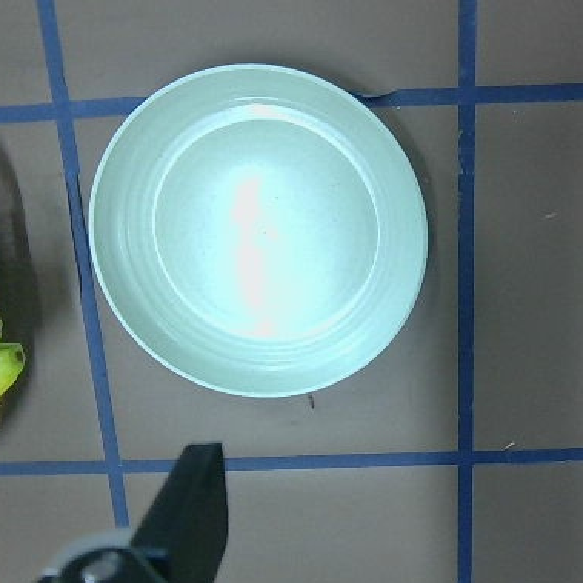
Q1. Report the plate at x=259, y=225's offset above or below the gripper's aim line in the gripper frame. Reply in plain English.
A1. Go 0.015 metres up.

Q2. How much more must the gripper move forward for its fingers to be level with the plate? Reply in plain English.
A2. 0.283 metres.

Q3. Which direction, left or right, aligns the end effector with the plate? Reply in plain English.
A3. Left, no doubt.

